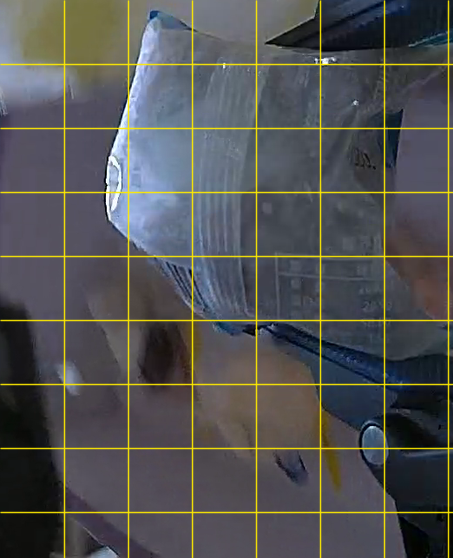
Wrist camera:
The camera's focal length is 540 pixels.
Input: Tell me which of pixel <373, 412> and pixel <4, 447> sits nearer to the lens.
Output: pixel <373, 412>
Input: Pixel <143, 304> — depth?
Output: 37.3 centimetres
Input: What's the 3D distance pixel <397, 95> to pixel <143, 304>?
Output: 30.6 centimetres
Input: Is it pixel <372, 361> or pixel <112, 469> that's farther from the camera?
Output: pixel <112, 469>
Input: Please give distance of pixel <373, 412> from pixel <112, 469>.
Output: 30.0 centimetres
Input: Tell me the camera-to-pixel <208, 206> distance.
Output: 9.4 centimetres
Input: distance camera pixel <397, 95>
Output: 8.5 centimetres
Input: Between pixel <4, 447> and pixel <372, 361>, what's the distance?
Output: 7.7 centimetres
